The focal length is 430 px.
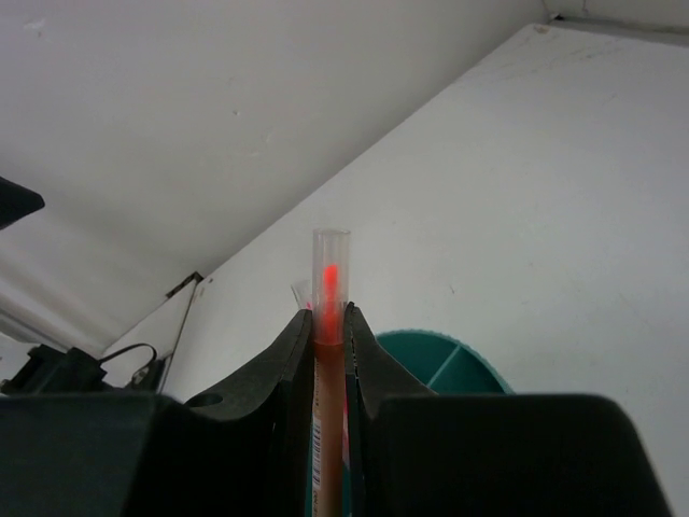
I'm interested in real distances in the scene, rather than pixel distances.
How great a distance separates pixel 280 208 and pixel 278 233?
8.9cm

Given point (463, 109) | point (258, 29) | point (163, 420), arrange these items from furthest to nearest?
point (258, 29)
point (463, 109)
point (163, 420)

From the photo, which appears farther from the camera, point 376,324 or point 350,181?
point 350,181

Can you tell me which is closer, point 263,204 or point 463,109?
point 463,109

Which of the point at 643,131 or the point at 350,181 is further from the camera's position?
the point at 350,181

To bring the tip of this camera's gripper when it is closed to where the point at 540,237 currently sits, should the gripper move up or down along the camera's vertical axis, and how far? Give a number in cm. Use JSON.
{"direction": "up", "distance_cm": 3.7}

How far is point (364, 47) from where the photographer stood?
640 millimetres

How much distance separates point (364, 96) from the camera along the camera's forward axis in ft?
2.221

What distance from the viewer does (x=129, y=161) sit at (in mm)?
709

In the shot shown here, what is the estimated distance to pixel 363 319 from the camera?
12.9 centimetres

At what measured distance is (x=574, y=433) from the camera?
3.2 cm

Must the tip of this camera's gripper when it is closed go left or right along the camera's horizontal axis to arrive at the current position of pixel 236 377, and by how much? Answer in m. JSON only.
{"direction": "left", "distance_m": 0.017}

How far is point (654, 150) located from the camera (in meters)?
0.306

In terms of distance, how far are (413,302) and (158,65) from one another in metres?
0.544

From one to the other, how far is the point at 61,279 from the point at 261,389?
0.920 meters

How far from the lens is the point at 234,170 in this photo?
28.69 inches

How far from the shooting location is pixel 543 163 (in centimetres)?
37.7

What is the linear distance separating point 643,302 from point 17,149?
33.75 inches

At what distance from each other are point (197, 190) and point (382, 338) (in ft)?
2.026

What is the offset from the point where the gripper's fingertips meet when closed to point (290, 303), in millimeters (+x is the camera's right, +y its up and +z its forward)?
(-63, -31, 363)

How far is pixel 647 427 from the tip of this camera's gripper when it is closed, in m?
0.167

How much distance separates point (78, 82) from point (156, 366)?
1.470ft

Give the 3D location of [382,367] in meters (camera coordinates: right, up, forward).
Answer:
(0.008, -0.023, 0.090)

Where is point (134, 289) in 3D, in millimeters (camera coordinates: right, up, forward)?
(-425, -55, 847)

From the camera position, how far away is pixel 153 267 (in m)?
0.823

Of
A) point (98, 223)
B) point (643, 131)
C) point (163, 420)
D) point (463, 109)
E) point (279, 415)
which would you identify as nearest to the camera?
point (163, 420)

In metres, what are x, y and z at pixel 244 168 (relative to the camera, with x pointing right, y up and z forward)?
(-0.174, 0.159, 0.727)
